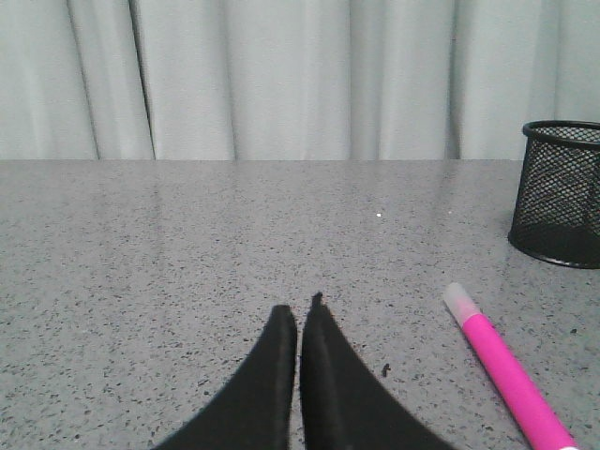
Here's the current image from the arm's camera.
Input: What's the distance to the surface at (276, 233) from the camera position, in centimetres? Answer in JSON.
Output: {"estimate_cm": 40.2}
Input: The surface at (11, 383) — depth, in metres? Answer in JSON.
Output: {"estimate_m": 0.233}
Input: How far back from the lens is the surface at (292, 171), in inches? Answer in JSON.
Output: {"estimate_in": 22.9}
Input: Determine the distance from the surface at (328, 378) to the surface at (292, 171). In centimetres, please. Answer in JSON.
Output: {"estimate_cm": 50.7}
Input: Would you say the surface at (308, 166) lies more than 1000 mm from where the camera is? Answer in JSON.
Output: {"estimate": false}
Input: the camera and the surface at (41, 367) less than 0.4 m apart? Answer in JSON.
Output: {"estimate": true}
